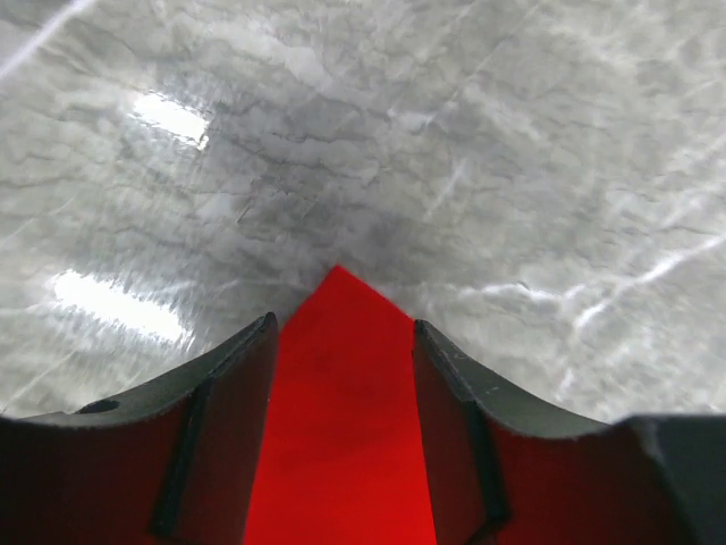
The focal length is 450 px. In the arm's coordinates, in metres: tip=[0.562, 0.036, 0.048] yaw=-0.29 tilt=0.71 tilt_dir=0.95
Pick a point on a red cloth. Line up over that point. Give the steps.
Red cloth: at (342, 471)
Where the gripper would land: (328, 306)
Error right in the image: about 0.005 m
Error up in the image: about -0.077 m
Image right, in the arm's axes = (cos(yaw), sin(yaw)) = (cos(-0.29), sin(-0.29)) = (0.958, -0.286)
Image up, in the arm's axes = (-sin(yaw), cos(yaw)) = (0.286, 0.958)
Move = error right * image right + error up * image up = 0.005 * (0.958, -0.286) + (-0.077) * (0.286, 0.958) = (-0.017, -0.075) m
Target = tip + move = (0.562, 0.036) + (-0.017, -0.075) = (0.545, -0.039) m
Length of the move = sqrt((-0.017)^2 + (-0.075)^2) = 0.077 m
Lined up before moving (within 0.02 m)? 0.077 >= 0.02, so no
